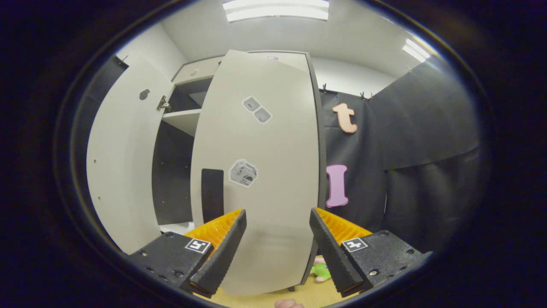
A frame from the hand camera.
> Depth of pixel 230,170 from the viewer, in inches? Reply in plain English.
The estimated depth of pixel 230,170 from the camera is 10.1 inches.
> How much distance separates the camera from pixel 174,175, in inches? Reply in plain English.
Pixel 174,175 is at a depth of 17.0 inches.
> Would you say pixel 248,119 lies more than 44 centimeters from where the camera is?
No.
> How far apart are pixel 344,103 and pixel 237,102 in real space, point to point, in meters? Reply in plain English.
distance from pixel 344,103 to pixel 237,102 is roughly 0.899 meters
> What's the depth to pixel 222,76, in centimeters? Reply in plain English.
The z-distance from the camera to pixel 222,76 is 28.9 centimeters.
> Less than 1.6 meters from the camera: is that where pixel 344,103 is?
Yes.
